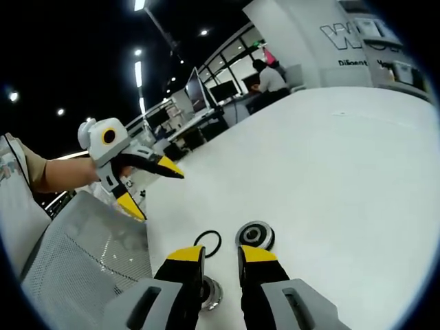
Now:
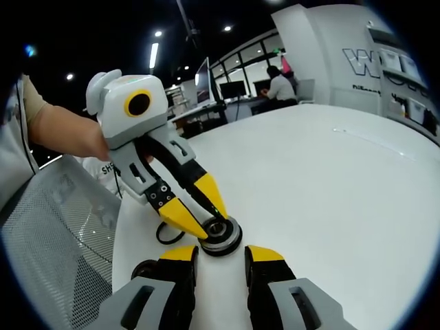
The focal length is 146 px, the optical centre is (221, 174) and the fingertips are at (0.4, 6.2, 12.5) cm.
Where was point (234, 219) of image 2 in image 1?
[267, 223]
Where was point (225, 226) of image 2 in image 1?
[259, 231]
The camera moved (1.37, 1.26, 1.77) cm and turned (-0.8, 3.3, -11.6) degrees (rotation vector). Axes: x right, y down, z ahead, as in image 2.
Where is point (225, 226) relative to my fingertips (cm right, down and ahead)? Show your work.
In image 1: (259, 231)
Lens distortion: too large to triangulate
Estimated depth ~ 13.2 cm
Right of the camera ~ 0.4 cm
Down from the camera ~ 4.9 cm
From the fingertips = (right, down, depth) - fingertips = (0.4, 4.9, 13.2) - (0.4, 6.2, 12.5) = (0.0, -1.3, 0.7) cm
Would the fingertips close on that exact spot? maybe
